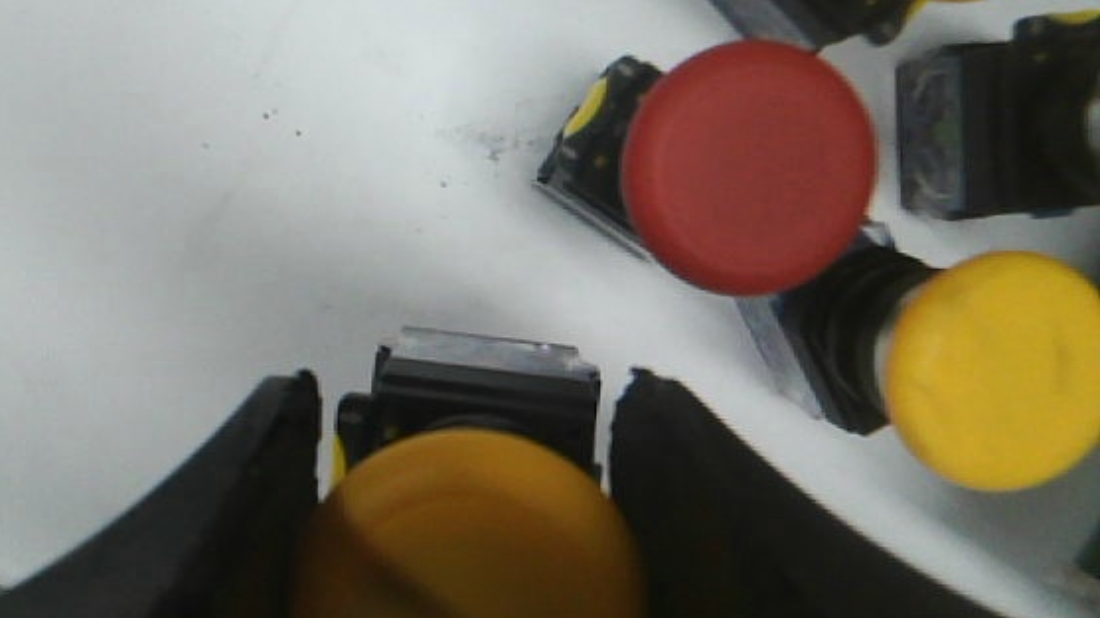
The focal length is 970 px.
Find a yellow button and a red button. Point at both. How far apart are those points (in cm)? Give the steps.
Yellow button: at (471, 595), depth: about 9.8 cm
Red button: at (745, 164), depth: about 14.3 cm
Difference across the image: about 6.1 cm
Depth difference = 14.3 - 9.8 = 4.5 cm
Straight-line distance = sqrt(difference across the image^2 + depth difference^2) = sqrt(6.1^2 + 4.5^2) = 7.6 cm
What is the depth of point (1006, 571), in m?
0.234
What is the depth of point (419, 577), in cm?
9.9
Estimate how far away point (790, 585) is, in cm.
7.5
